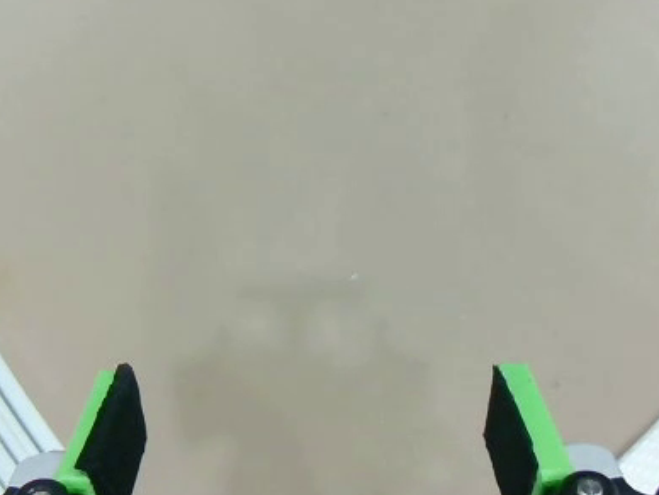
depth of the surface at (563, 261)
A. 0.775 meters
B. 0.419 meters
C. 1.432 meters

B. 0.419 meters

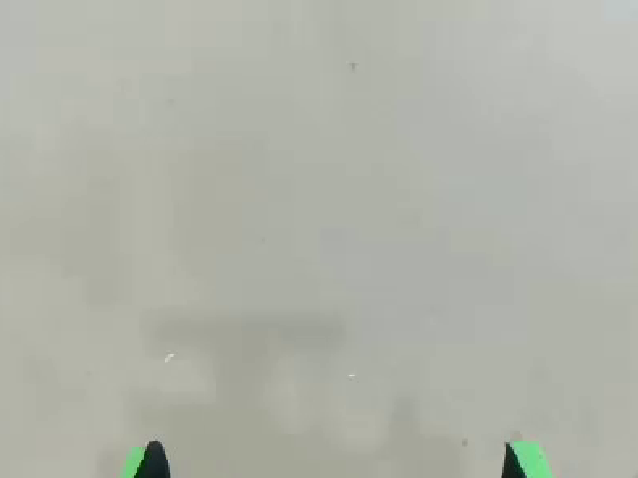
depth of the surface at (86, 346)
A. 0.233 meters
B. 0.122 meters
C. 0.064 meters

A. 0.233 meters

